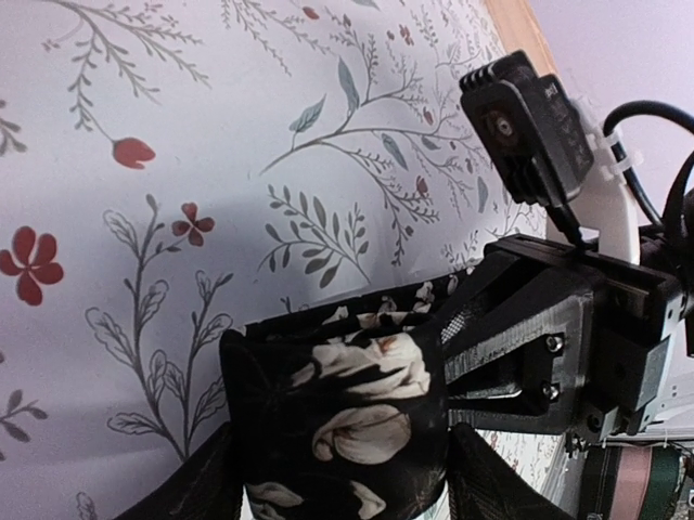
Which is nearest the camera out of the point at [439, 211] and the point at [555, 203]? The closer one is the point at [555, 203].
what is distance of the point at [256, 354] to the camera Estimated at 7.4 centimetres.
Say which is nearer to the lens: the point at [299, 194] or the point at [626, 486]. The point at [299, 194] is the nearer one.
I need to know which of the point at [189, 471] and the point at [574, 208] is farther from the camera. The point at [574, 208].
